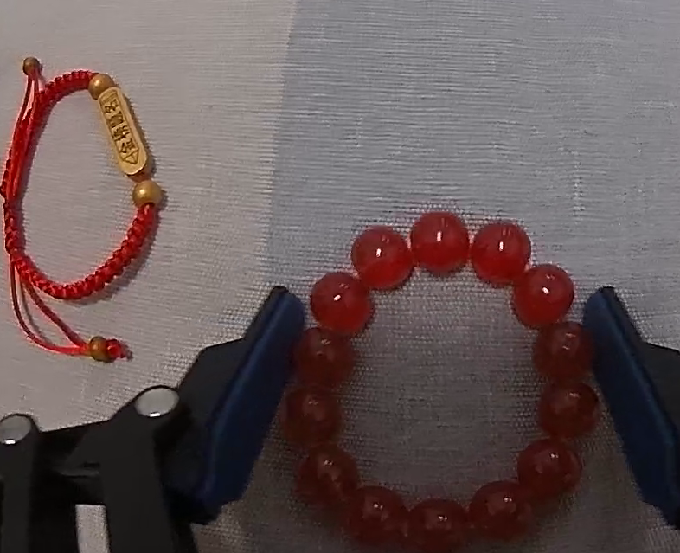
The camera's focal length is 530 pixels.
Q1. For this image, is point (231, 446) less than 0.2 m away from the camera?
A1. Yes.

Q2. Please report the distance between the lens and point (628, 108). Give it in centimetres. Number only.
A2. 11

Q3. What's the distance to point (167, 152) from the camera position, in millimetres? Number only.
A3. 134

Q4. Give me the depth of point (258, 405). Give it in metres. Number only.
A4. 0.09

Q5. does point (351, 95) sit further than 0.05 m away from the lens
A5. Yes.

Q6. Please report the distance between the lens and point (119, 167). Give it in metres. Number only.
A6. 0.14

